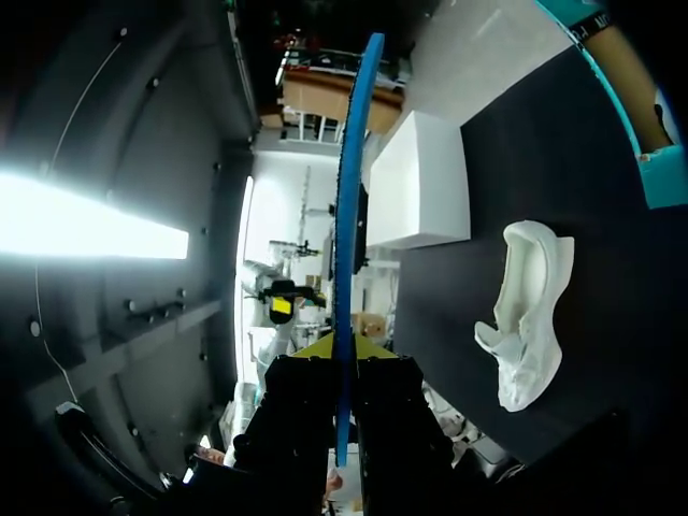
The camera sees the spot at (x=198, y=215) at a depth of 3.85 metres.
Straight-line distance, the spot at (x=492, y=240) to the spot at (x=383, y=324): 2.61 metres.
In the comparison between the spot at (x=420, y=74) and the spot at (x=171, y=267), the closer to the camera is the spot at (x=420, y=74).
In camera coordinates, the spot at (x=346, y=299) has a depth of 0.09 metres.
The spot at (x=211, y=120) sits 3.43 metres from the camera.
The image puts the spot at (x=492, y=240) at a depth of 0.39 metres.
